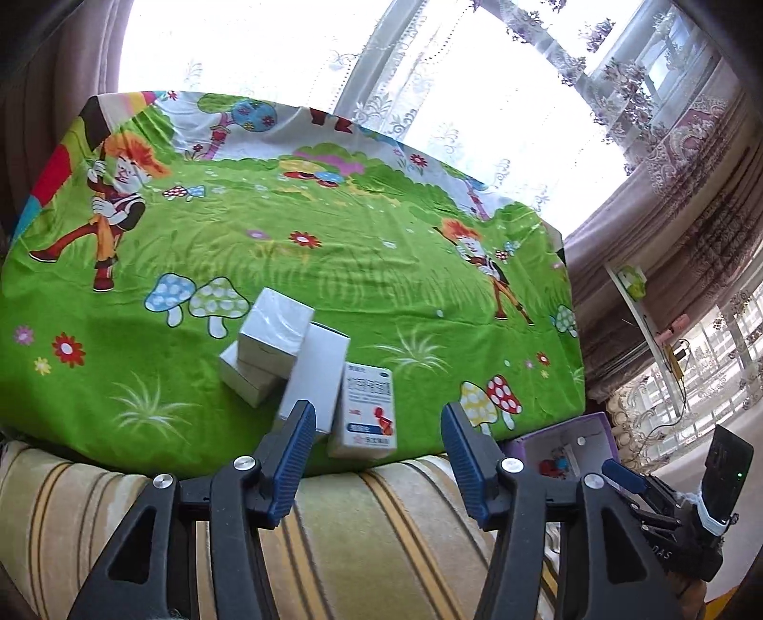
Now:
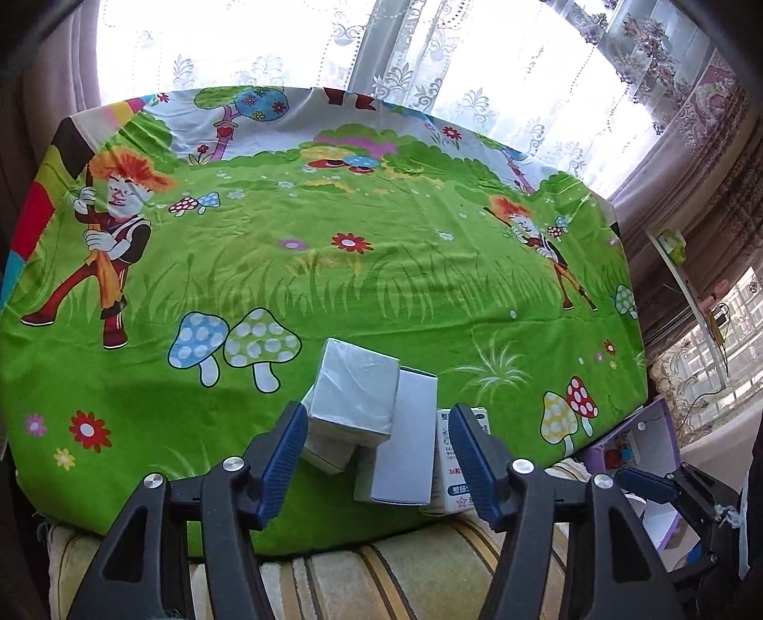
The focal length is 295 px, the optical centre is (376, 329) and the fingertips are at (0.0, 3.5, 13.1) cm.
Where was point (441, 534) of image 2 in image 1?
[346, 481]
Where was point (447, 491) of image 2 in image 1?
[345, 427]
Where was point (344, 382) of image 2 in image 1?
[270, 316]
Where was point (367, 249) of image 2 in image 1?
[317, 246]
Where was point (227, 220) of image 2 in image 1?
[208, 209]
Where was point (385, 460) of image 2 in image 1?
[295, 390]
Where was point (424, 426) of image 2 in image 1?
[331, 368]
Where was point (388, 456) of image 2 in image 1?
[299, 386]
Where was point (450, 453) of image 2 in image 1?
[354, 397]
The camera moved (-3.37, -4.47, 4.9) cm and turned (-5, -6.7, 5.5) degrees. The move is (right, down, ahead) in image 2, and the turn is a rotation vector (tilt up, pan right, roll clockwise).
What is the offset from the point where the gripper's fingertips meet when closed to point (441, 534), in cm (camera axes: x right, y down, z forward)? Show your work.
Match in image 1: (346, 481)
Lens distortion: too large to triangulate
Depth ≈ 15.8 cm
Right of the camera ≈ 4.3 cm
Down from the camera ≈ 13.6 cm
From the fingertips = (right, down, depth) - fingertips = (4.3, 13.6, 15.8) - (0.0, 3.5, 13.1) = (4.3, 10.1, 2.7) cm
Between the fingers? no
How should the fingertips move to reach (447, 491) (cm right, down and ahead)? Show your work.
Match in image 1: (345, 427)
Lens distortion: too large to triangulate
Depth ≈ 15.1 cm
Right of the camera ≈ 4.2 cm
Down from the camera ≈ 9.5 cm
From the fingertips = (right, down, depth) - fingertips = (4.2, 9.5, 15.1) - (0.0, 3.5, 13.1) = (4.2, 6.0, 2.0) cm
Between the fingers? no
